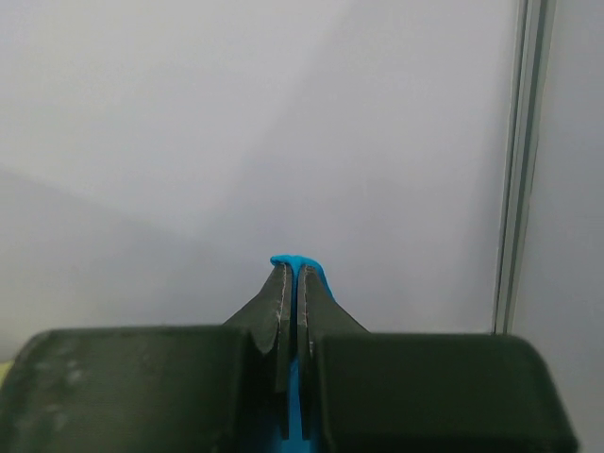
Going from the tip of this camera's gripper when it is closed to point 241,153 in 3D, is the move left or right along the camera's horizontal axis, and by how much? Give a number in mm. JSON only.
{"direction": "left", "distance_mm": 95}

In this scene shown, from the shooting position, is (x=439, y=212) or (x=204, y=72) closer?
(x=204, y=72)

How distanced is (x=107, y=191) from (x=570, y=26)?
68.7cm

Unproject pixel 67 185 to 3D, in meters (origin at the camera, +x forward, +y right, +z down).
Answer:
(0.599, -0.386, -0.066)

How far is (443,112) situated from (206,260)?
1.568ft

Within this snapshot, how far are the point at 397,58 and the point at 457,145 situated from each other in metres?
0.170

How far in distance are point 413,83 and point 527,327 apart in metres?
0.513

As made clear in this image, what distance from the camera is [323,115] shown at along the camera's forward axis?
549 millimetres

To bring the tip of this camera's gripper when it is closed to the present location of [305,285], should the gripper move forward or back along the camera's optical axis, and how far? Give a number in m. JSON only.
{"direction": "back", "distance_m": 0.037}

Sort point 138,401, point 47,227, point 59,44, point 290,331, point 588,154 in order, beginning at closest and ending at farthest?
1. point 138,401
2. point 290,331
3. point 588,154
4. point 59,44
5. point 47,227

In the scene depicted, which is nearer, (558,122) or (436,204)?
(558,122)

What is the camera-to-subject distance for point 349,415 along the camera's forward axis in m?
0.031

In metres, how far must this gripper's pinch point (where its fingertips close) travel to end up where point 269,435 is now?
0.082

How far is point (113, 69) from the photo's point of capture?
50.5 centimetres

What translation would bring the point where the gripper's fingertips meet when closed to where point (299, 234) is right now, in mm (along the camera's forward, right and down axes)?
(517, -4, -3)

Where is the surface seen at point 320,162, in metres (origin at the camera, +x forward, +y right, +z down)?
(0.592, 0.027, -0.101)

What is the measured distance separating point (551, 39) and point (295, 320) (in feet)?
1.843

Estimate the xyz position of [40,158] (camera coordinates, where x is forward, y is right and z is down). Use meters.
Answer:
(0.572, -0.412, -0.106)

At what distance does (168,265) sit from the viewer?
69.6 centimetres

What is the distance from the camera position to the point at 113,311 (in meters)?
0.756

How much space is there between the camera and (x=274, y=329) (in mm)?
79

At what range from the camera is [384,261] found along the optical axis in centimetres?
70.7

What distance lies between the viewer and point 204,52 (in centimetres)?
49.7

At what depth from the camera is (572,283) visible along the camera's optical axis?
53.0cm

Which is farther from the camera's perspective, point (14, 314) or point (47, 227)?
point (14, 314)

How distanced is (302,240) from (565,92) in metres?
0.440

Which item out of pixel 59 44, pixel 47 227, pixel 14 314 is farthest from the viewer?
pixel 14 314
